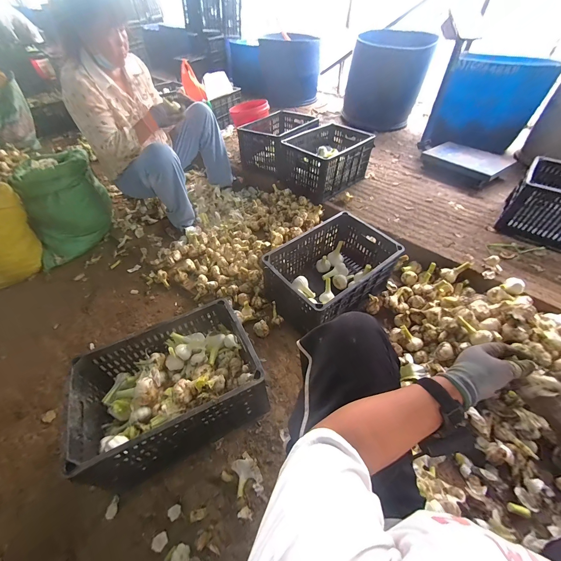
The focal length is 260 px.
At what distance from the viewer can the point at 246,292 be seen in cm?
107.0

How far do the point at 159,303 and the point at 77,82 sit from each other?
90.0 cm

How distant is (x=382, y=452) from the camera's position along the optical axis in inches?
13.09

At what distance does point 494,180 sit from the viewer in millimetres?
1343

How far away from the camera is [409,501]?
1.431ft

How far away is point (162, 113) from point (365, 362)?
4.186 ft

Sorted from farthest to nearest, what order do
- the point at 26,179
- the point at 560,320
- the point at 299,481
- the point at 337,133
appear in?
1. the point at 337,133
2. the point at 26,179
3. the point at 560,320
4. the point at 299,481

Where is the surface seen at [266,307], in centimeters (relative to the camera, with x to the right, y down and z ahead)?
(-6.0, 11.6, 111.9)

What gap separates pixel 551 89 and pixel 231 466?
8.018 ft

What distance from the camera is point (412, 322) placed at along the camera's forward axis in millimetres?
969

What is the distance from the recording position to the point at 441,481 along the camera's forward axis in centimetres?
66.1

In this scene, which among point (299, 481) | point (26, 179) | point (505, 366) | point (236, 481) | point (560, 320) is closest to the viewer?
point (299, 481)

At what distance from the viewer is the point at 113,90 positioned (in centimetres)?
108.2

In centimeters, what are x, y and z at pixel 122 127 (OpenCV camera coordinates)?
(-69.9, -67.9, 114.0)

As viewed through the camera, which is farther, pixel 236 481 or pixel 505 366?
pixel 236 481

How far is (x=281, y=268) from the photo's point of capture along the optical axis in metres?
1.022

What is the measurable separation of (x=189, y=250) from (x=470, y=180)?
61.42 inches

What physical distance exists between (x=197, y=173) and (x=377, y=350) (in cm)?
182.8

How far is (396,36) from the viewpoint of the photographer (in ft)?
6.002

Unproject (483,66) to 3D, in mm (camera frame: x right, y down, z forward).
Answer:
(1139, -1201, 1447)

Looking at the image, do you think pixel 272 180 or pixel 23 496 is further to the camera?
pixel 272 180

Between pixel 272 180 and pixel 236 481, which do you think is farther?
pixel 272 180

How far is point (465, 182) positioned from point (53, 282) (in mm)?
2245
